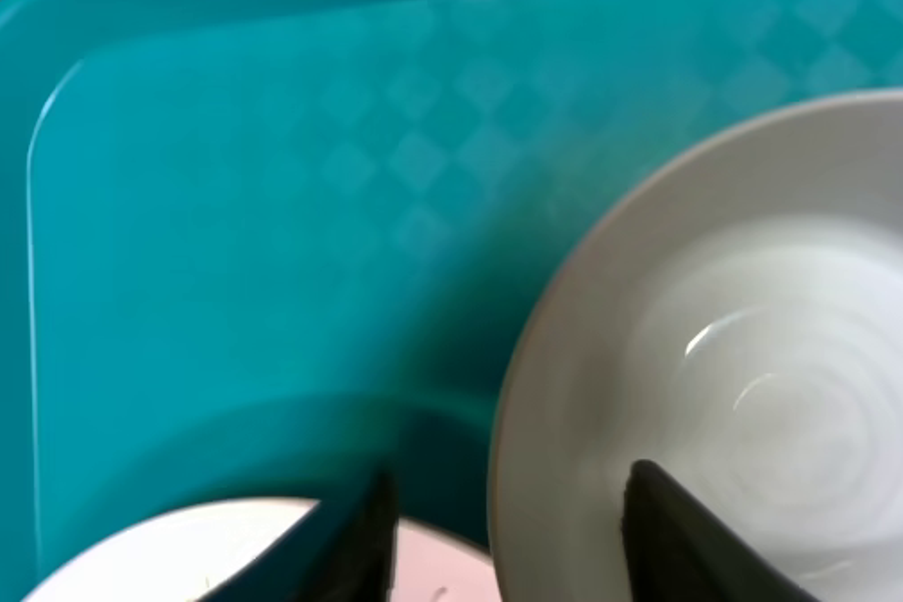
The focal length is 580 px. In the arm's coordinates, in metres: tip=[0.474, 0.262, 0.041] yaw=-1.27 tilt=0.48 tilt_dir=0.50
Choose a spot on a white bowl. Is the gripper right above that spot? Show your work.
White bowl: pixel (805, 334)
Spot straight below the gripper: (507, 490)
Offset right in the image ~ 0.062 m
Offset up in the image ~ 0.024 m
Image right, in the arm's axes = (cos(yaw), sin(yaw)) = (cos(-1.27), sin(-1.27)) = (0.296, -0.955)
Image up, in the arm's axes = (-sin(yaw), cos(yaw)) = (0.955, 0.296)
Move = offset right * image right + offset up * image up = 0.062 * (0.296, -0.955) + 0.024 * (0.955, 0.296) = (0.041, -0.052) m
Target = tip + move = (0.474, 0.262) + (0.041, -0.052) = (0.515, 0.210) m
Length of the move = sqrt(0.041**2 + (-0.052)**2) = 0.066 m
Lined up (within 0.02 m)? 0.066 >= 0.02, so no
